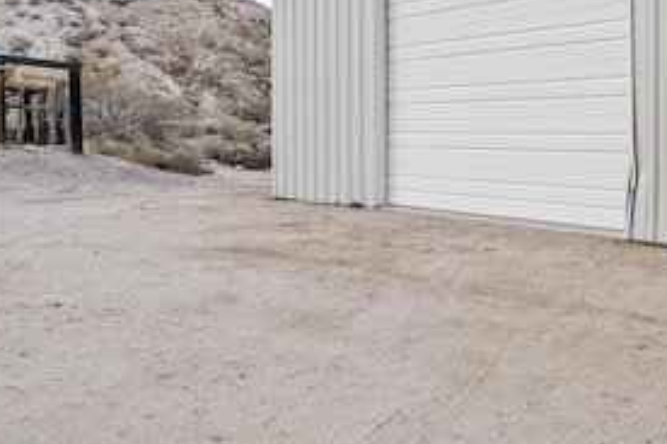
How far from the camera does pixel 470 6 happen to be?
8888mm

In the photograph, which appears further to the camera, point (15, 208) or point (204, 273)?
point (15, 208)

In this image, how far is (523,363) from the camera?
12.4 ft

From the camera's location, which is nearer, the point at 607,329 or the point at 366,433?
the point at 366,433

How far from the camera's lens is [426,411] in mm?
3211

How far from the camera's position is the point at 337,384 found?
356 centimetres

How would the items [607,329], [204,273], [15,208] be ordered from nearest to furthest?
[607,329]
[204,273]
[15,208]

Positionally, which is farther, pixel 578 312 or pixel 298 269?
pixel 298 269

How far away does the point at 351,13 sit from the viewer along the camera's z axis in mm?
10375

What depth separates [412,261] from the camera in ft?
21.4

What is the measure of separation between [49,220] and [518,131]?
5.40 metres

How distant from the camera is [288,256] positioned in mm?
6813

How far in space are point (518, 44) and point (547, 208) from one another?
1905 millimetres

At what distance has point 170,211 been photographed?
10076 mm

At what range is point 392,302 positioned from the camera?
5.10 metres

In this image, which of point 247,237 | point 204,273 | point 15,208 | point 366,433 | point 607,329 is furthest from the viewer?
point 15,208

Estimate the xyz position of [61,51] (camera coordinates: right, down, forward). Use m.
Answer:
(-10.17, -6.58, 29.94)

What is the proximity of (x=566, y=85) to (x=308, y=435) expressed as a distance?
5978 mm

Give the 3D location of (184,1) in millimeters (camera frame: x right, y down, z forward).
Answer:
(-7359, -11205, 38588)

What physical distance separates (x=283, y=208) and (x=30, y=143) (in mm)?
10071

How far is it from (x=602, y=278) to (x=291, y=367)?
291 cm

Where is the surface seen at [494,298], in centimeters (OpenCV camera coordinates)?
(110, 50, 516)

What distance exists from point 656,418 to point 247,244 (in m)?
4.93
